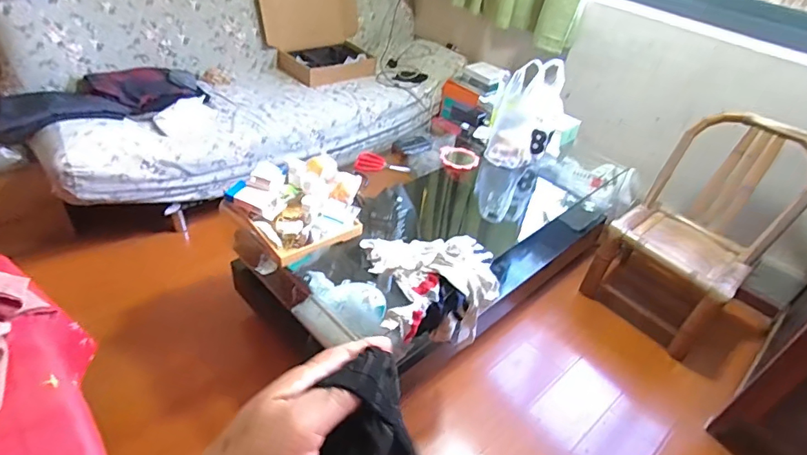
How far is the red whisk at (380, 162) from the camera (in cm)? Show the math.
Edge pixels: (354, 168), (410, 168)
Actual size ≈ 17.5 cm
Size in the image = 410 − 354 = 56 px
Focal length ≈ 470 px
Depth = focal length × actual size ÷ size in the image = 470 × 17.5 ÷ 56 = 146.9 cm
